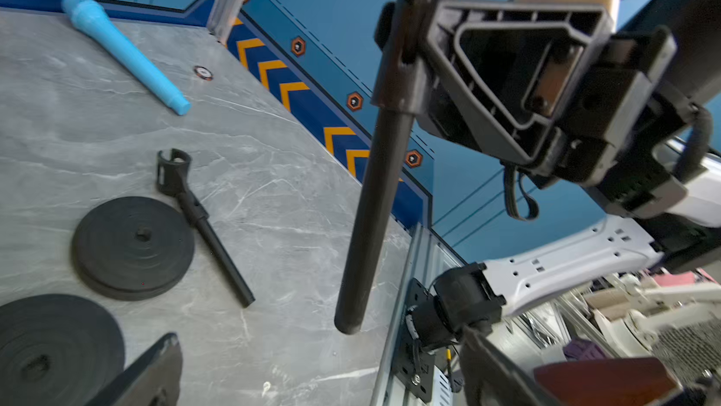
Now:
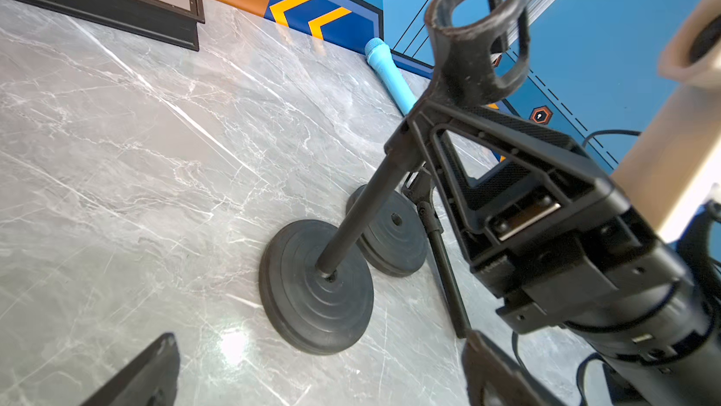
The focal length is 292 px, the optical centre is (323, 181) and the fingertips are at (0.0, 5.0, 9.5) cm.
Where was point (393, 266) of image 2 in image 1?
[148, 290]
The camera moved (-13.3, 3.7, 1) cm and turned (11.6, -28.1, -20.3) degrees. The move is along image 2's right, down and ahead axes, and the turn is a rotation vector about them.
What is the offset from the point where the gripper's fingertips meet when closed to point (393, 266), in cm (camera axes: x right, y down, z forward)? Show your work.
In image 1: (148, 290)
Lens distortion: small
With the camera's turn undone = (148, 290) rotated by (-11.6, 28.1, 20.3) degrees = (268, 297)
Disparity in x = 268 − 393 = -125 px
Pixels from centre = 268 − 323 = -55 px
Depth = (focal length × move right − pixels from centre × move ahead) / disparity = (292 × (-13.3) − (-55) × 1) / (-125) = (-3883.6 − (-55)) / (-125) = -3828.6 / (-125) = 30.6 cm
Right of the camera ≈ 7.3 cm
Down from the camera ≈ 8.3 cm
Offset = (right, down, depth) − fingertips = (7.3, 8.3, 30.6) − (0.0, 5.0, 9.5) = (7.3, 3.3, 21.1) cm
Between the fingers? no
